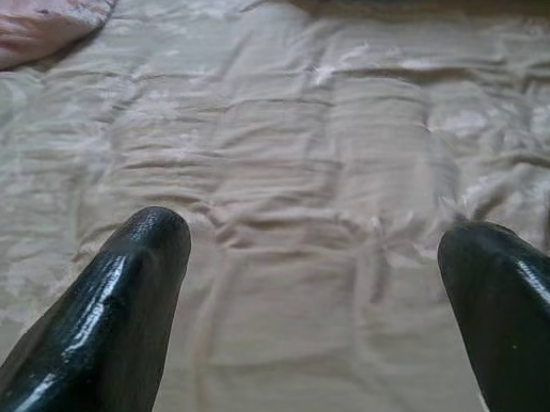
What distance separates the spot at (77,82) from the camera? Give it in metres. Around 0.654 m
What distance separates the spot at (504,15) from the camera? Give it in metres. Around 0.780 m
What distance separates the spot at (311,290) from the camera? Give it in metres. Around 0.388 m
What distance separates the spot at (60,13) from the camera? Give it in metres. Around 0.718 m
What distance separates the spot at (475,140) from the camera? Give it in metres. Around 0.544 m
What distance separates the spot at (414,327) from the camera? Give it in metres. Around 0.360 m
So how far away from us is the spot at (18,206) in this picture? Give it in metres. Around 0.471 m
